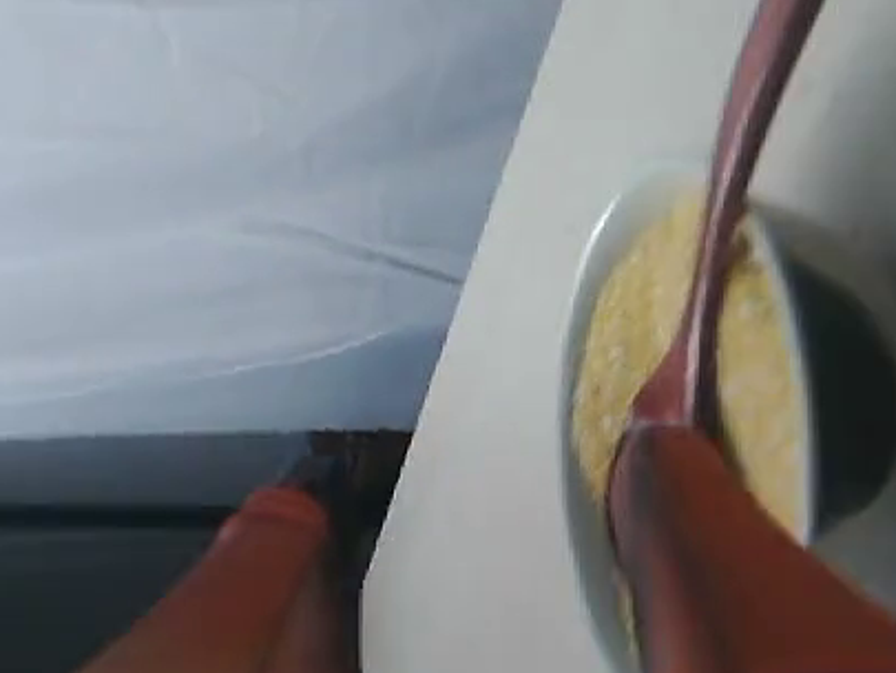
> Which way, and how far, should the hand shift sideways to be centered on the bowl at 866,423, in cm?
Around 7.1 centimeters right.
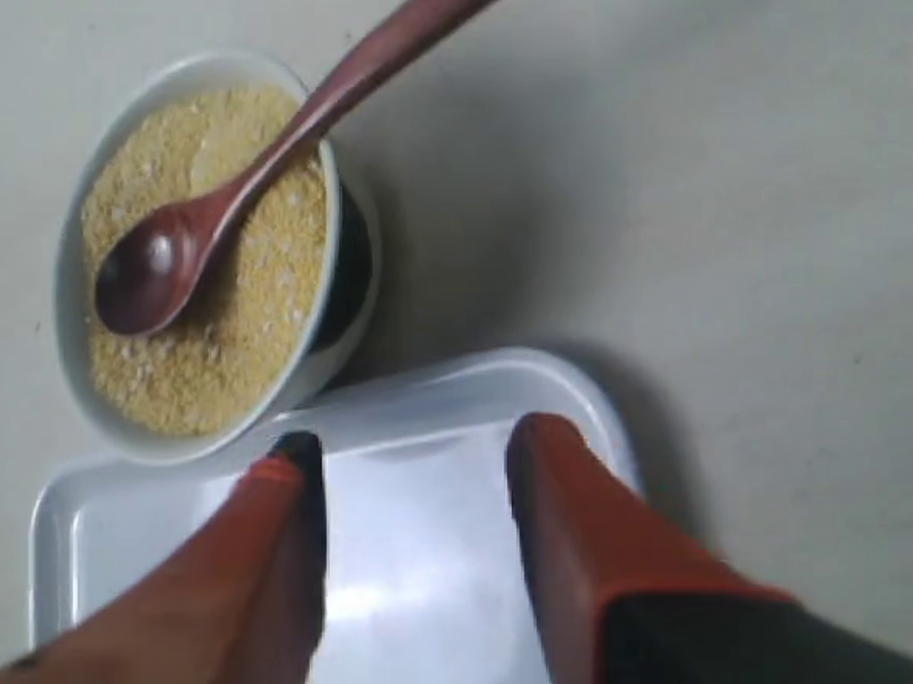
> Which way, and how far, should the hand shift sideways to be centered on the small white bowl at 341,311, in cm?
Around 2.0 centimeters left.
